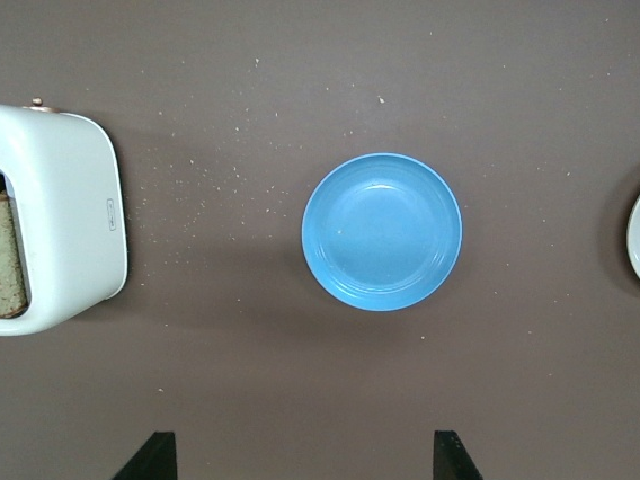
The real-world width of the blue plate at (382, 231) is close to 197 millimetres.
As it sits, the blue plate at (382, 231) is 20 millimetres tall.
